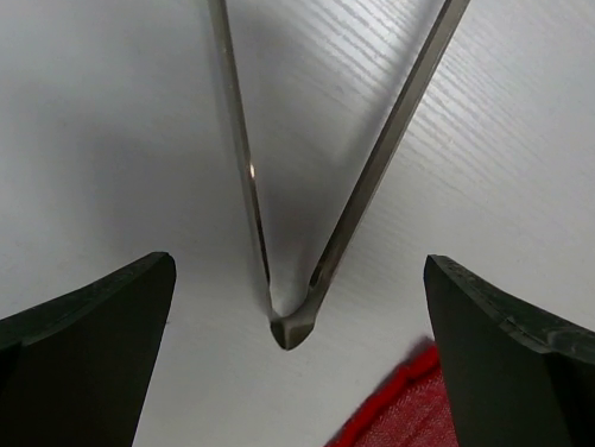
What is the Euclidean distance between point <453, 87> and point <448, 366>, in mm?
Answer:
116 millimeters
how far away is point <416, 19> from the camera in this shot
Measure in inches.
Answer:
6.9 inches
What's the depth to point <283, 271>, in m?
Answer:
0.217 meters
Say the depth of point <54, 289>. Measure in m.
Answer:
0.217 meters
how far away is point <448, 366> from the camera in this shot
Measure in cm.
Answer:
12.4 centimeters
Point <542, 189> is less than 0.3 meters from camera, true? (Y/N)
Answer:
Y
